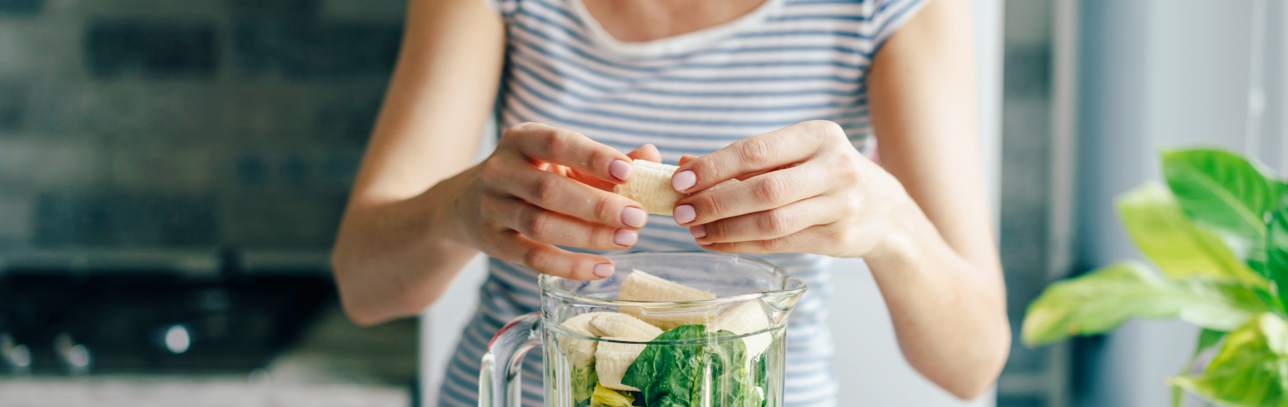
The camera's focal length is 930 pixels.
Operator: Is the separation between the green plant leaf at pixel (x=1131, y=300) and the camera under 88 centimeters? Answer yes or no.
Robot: yes
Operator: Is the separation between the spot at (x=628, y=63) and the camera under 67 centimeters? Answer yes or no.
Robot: yes
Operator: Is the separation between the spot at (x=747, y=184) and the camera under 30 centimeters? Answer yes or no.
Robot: yes
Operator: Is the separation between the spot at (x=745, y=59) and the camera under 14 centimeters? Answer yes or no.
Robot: no
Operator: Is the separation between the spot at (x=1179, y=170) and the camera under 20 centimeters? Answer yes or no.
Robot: no
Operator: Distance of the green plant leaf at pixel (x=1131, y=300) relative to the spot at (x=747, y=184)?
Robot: 12.4 inches
